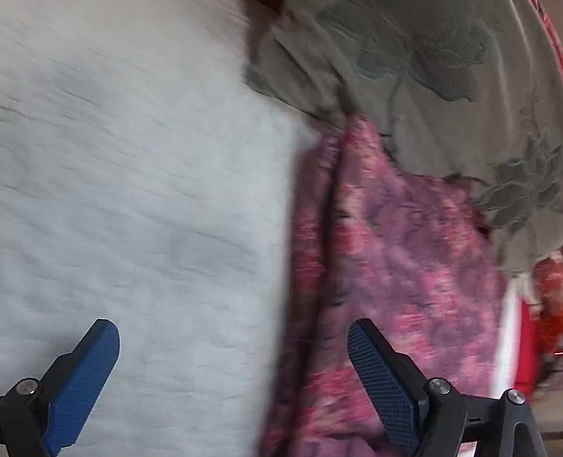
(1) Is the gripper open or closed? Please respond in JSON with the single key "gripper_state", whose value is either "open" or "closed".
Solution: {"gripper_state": "open"}
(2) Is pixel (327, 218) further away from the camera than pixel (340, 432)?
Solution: yep
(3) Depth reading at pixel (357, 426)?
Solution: 0.135 metres
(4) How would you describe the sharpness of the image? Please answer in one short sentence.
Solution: The image is somewhat soft and blurry, particularly towards the edges of the scene.
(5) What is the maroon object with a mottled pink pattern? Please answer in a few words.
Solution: A piece of patterned fabric
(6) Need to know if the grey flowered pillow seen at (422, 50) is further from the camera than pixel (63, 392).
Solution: yep
